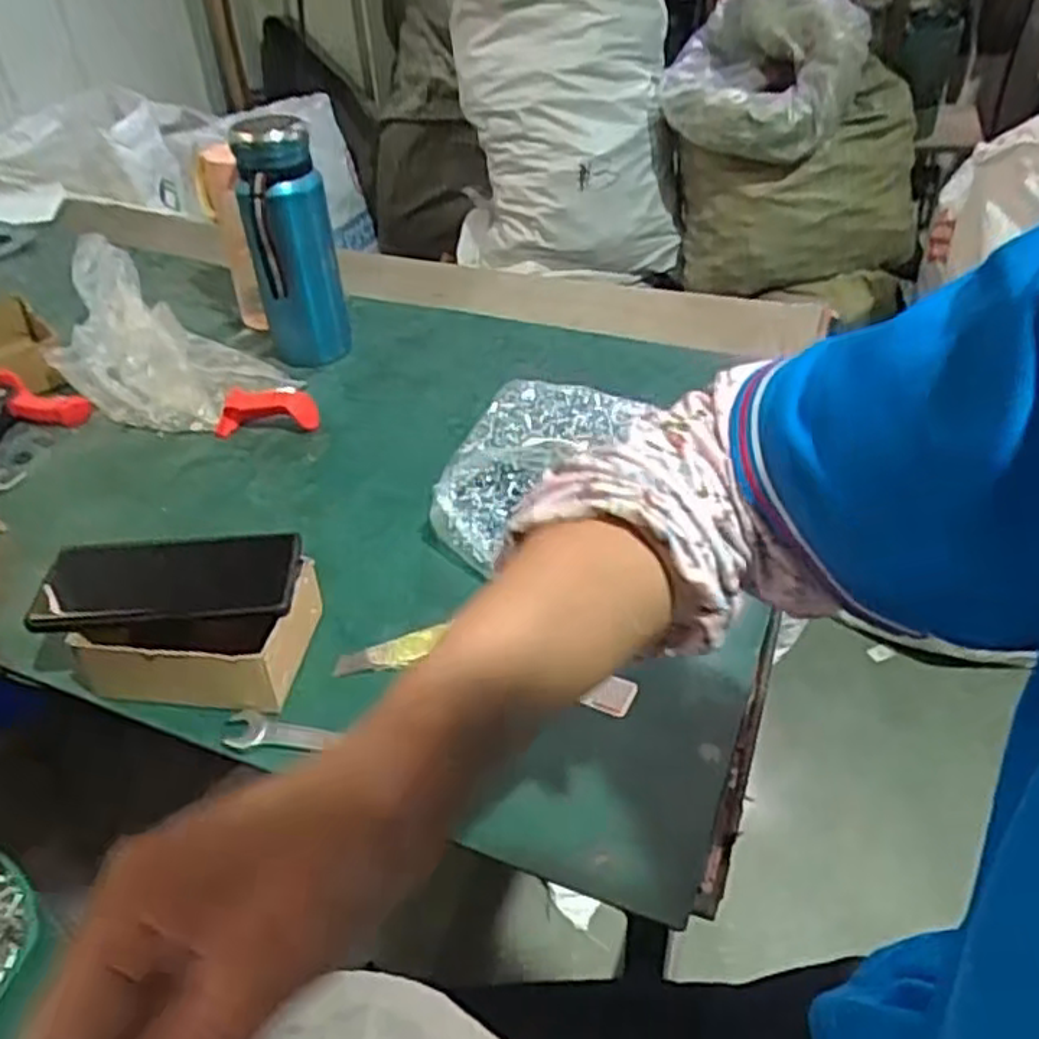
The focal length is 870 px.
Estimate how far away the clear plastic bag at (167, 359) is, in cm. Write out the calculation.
Edge pixels: (81, 235), (293, 393)
Physical size across the view: about 23.7 cm
Size in pixels = sqrt((293 - 81)^2 + (393 - 235)^2) = 264 px
Depth = focal length * physical size / size in pixels = 870 * 23.7 / 264 = 78.1 cm
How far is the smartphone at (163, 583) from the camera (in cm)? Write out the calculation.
Edge pixels: (41, 590), (299, 571)
Physical size across the view: about 16.0 cm
Size in pixels = sqrt((299 - 41)^2 + (590 - 571)^2) = 259 px
Depth = focal length * physical size / size in pixels = 870 * 16.0 / 259 = 53.7 cm
